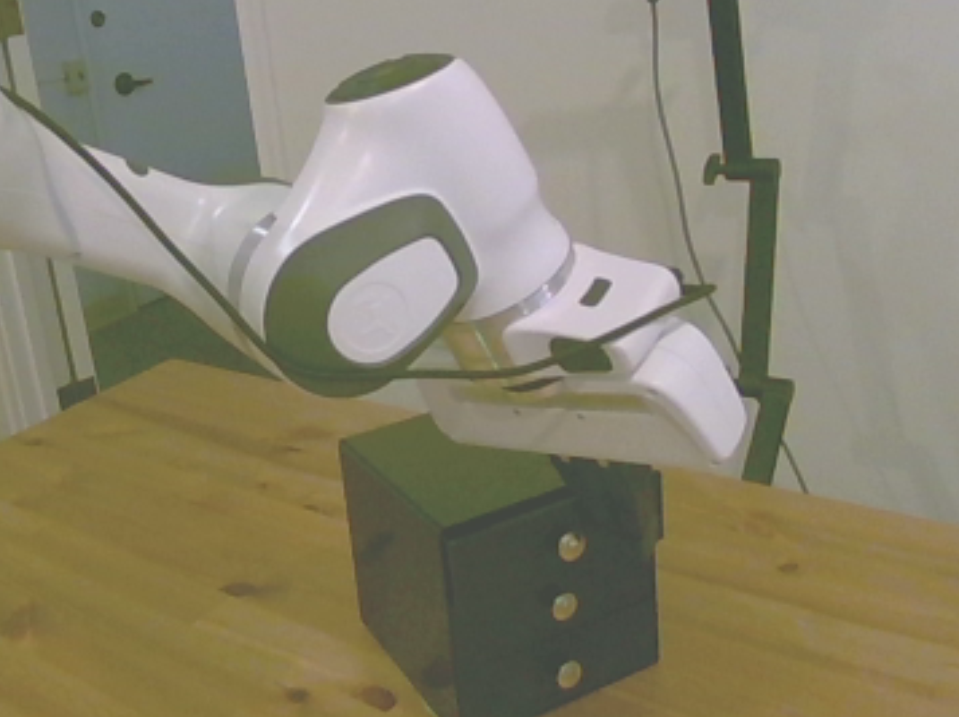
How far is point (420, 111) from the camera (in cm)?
50.3
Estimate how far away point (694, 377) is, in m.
0.525
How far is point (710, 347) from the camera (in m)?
0.537
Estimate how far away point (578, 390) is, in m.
0.576
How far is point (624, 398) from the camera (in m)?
0.557
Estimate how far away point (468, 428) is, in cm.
66.1
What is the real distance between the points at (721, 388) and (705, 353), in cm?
2.0
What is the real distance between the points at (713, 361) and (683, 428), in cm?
3.7
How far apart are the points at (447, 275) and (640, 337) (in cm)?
10.0
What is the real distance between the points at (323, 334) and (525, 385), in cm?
14.7
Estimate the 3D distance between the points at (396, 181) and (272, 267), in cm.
7.2
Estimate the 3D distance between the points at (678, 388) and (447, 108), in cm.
17.7
